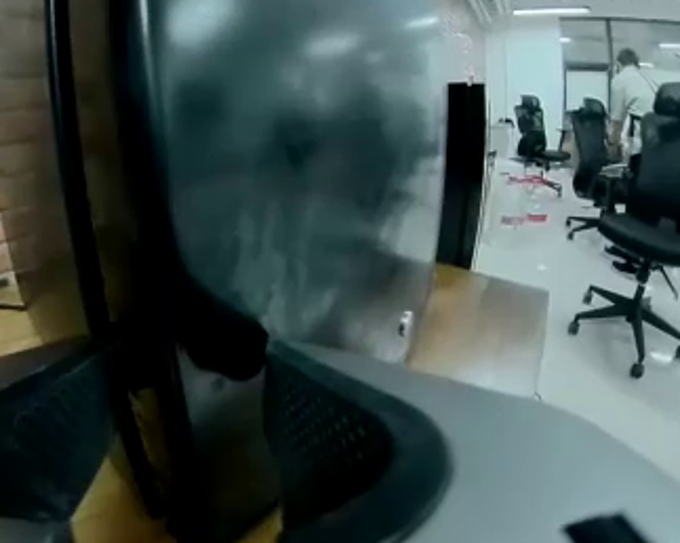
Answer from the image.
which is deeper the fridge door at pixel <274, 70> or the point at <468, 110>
point at <468, 110>
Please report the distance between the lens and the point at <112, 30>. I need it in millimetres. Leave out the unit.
43
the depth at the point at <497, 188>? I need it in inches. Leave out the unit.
98.6
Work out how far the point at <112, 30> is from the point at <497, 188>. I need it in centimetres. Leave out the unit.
281.7
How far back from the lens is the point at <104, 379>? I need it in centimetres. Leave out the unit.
7.9
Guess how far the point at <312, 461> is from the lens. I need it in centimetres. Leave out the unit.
8.8
